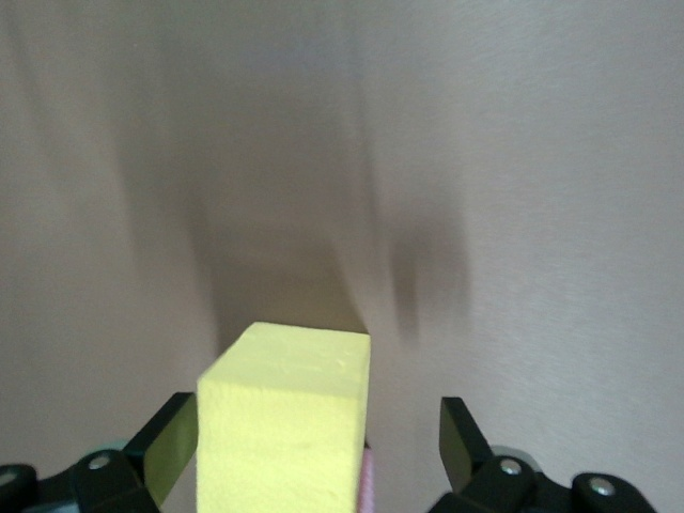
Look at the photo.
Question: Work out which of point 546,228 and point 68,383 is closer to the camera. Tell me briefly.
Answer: Point 546,228 is nearer.

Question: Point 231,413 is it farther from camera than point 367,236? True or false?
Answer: False.

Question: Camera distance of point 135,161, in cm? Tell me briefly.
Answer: Maybe 20.3 cm.

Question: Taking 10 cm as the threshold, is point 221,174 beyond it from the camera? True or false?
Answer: True.

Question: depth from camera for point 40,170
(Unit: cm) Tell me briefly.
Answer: I'd say 21.4 cm.

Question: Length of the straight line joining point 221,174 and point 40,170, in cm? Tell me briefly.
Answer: I get 10.2 cm.

